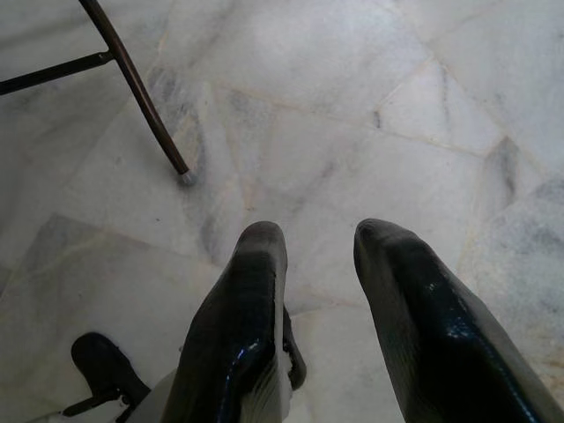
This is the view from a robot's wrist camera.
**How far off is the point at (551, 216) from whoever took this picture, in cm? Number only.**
64

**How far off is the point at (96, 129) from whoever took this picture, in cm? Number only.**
69

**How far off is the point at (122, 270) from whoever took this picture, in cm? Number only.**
66

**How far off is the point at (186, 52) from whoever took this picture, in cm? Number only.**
70

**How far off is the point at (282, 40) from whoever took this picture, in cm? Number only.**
69

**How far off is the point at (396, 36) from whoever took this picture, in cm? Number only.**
68

